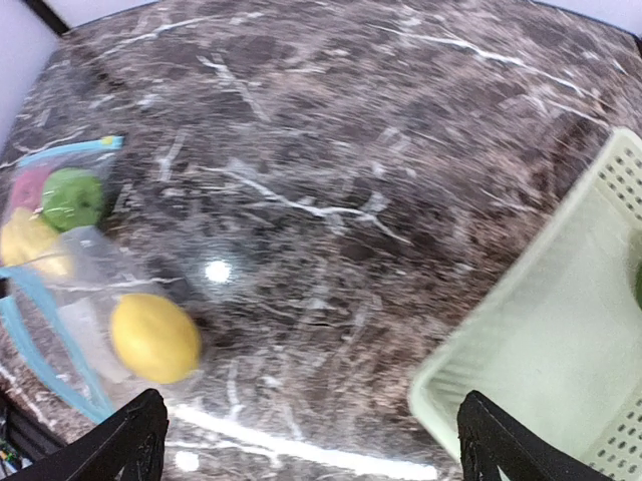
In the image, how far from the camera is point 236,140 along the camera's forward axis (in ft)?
1.164

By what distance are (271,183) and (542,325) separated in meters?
0.287

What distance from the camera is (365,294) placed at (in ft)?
0.951

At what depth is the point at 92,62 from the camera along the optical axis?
468mm

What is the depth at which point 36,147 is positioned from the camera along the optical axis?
0.441 meters

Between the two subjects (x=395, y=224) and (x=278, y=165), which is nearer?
(x=395, y=224)

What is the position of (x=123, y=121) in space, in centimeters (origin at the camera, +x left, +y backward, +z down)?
(25.6, -40.2, -16.3)

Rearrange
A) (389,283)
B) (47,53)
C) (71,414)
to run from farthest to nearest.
(47,53)
(71,414)
(389,283)

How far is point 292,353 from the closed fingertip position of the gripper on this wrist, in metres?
0.200

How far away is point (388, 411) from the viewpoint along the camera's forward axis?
26.0 centimetres

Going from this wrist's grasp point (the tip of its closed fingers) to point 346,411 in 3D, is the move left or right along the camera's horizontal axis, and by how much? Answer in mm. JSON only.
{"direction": "right", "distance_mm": 29}

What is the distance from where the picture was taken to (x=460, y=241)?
0.939 feet

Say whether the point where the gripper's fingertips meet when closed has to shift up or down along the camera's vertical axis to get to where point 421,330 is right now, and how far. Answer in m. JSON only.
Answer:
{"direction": "down", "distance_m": 0.023}

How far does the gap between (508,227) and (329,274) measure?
17.0 cm

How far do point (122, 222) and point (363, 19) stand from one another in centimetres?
38.8

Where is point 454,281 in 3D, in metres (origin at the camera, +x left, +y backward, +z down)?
(-0.123, -0.278, 0.034)

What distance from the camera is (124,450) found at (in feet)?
0.224

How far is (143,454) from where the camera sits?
0.259 feet

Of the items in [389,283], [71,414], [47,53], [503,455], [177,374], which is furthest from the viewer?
[47,53]

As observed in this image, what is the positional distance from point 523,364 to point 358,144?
10.09 inches

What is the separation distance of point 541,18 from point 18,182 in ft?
2.388

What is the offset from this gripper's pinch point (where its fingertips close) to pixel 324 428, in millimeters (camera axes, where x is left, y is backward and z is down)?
(-11, -172, 109)

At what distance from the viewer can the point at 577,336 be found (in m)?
0.240

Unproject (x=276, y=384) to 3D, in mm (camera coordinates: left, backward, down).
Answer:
(31, -283, 125)

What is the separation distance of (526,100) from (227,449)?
1.549 ft

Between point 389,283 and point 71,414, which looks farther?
point 71,414

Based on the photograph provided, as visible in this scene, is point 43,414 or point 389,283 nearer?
point 389,283
